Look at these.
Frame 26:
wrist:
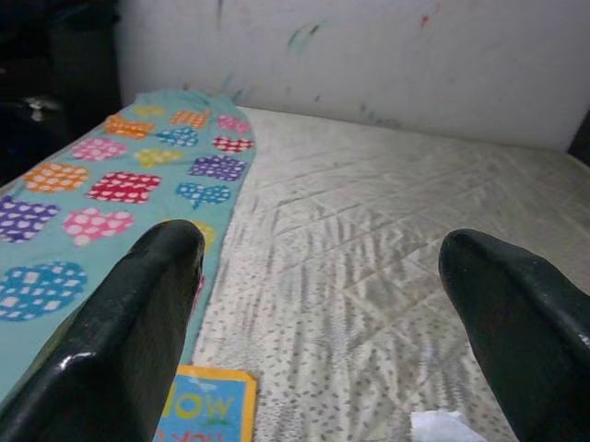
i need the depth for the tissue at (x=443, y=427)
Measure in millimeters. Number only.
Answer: 445
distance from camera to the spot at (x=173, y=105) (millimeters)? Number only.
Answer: 1312
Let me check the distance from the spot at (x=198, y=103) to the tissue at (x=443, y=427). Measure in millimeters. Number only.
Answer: 1247
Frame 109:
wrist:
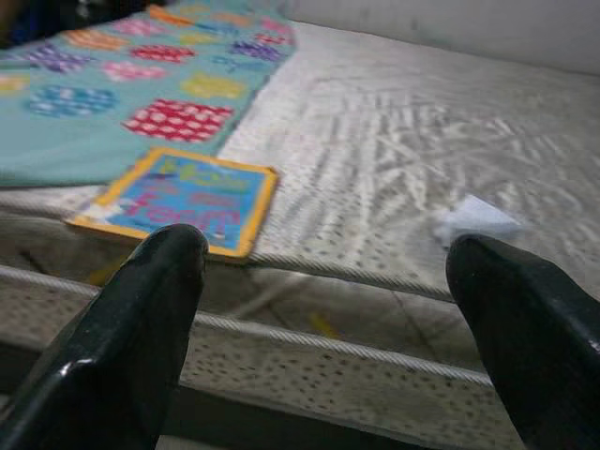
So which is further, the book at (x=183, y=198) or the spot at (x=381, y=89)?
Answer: spot at (x=381, y=89)
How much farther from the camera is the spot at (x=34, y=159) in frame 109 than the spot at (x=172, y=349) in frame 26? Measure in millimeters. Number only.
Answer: 354
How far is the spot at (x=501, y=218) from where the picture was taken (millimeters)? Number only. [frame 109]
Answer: 400
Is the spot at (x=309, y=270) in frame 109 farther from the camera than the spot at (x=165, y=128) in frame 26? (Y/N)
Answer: N
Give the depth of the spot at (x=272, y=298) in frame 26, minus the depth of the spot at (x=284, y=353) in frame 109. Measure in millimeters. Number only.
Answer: 237
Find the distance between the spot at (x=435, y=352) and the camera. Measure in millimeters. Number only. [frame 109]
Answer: 356
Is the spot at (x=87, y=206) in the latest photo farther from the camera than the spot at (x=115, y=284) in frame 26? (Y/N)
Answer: Y
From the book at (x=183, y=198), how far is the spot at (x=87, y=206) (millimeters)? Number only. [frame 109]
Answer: 91
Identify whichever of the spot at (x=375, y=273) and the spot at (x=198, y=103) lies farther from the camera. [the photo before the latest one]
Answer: spot at (x=198, y=103)
